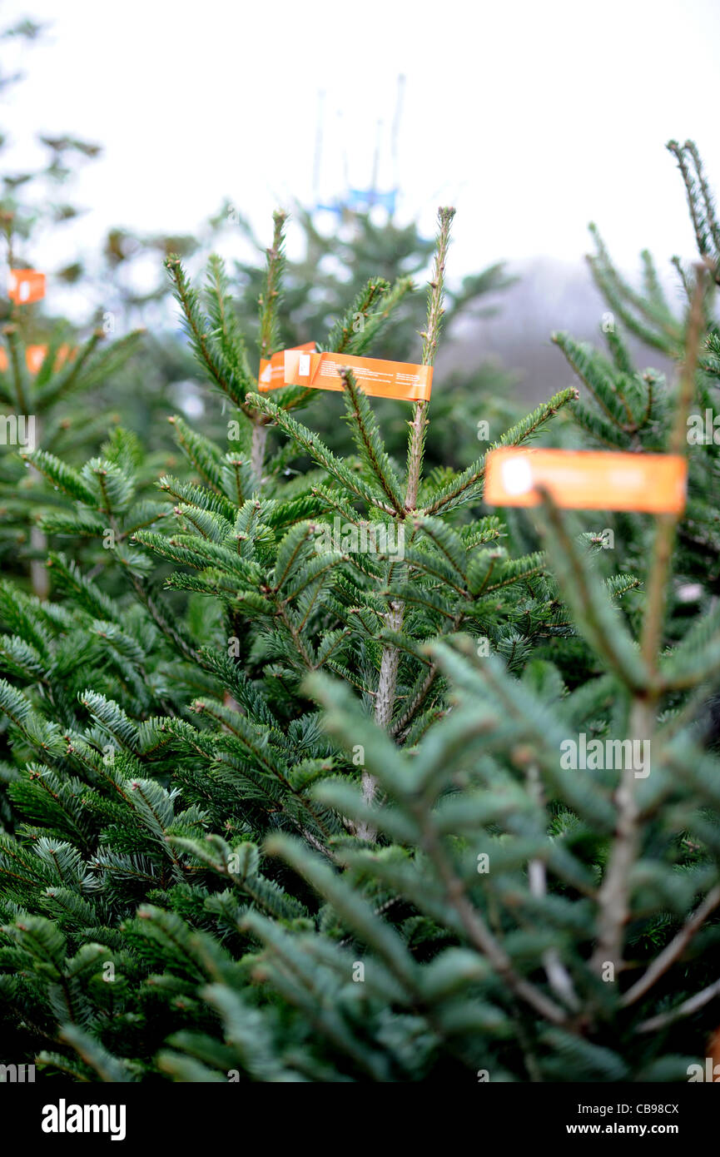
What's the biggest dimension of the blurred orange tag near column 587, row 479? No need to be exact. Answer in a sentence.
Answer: In the real world, the longest dimension of the blurred orange tag near column 587, row 479 is about 13 cm.
